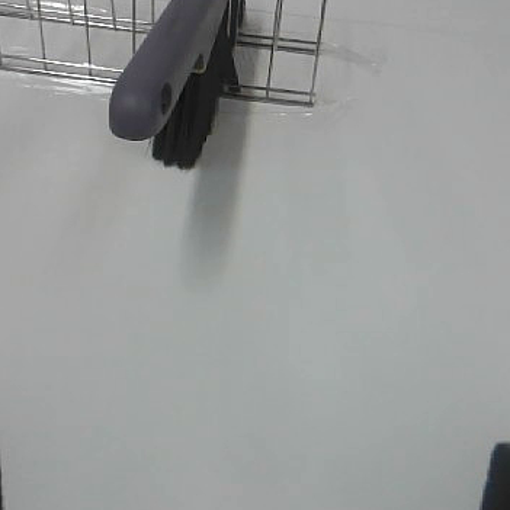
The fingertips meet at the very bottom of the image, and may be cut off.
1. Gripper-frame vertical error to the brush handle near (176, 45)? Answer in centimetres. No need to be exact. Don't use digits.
Up six centimetres
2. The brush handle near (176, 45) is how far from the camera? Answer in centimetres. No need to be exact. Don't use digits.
Forty-one centimetres
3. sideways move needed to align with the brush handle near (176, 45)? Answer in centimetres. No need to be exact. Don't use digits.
Left three centimetres
